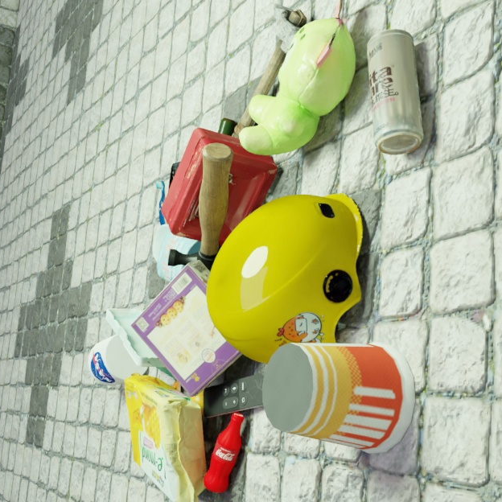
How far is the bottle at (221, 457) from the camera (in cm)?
106.4
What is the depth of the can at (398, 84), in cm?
84.1
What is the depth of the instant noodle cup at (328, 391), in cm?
80.5
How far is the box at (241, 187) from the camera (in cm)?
111.8
